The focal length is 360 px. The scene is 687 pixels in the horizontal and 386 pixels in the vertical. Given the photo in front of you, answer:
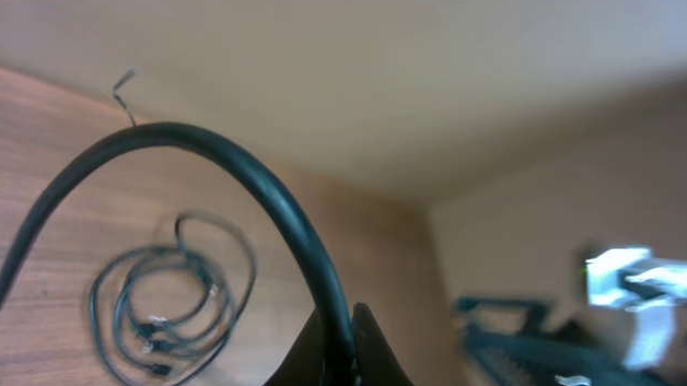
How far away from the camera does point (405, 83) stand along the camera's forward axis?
1.870ft

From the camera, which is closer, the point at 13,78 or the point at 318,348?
the point at 318,348

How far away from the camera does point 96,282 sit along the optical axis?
0.407 m

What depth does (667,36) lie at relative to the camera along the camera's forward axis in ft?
1.864

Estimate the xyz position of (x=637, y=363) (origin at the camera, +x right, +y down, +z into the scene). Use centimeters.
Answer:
(17.4, 10.1, 20.7)

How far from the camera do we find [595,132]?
2.644 feet

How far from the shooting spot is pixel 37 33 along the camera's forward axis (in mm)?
399

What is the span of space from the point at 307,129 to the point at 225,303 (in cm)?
31.8

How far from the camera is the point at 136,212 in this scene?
47.0cm

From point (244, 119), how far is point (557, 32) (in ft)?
1.643

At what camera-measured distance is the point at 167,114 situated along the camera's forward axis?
0.544 metres

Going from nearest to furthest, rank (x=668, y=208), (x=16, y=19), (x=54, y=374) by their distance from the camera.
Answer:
(x=54, y=374) < (x=16, y=19) < (x=668, y=208)

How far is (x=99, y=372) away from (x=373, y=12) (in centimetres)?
52.0

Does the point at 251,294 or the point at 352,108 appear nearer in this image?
the point at 251,294

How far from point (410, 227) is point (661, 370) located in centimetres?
73.5

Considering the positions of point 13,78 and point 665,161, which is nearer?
point 13,78

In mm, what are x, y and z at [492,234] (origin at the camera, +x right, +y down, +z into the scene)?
(393, 109, 930)

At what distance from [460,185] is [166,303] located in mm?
747

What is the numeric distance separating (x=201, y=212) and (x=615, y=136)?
0.883 metres

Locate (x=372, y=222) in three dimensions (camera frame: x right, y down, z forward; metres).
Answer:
(0.069, 0.070, 0.849)

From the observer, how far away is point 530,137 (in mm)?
781

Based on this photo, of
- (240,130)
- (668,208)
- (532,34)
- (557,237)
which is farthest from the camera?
(557,237)

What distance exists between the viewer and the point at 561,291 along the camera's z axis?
2.614 ft
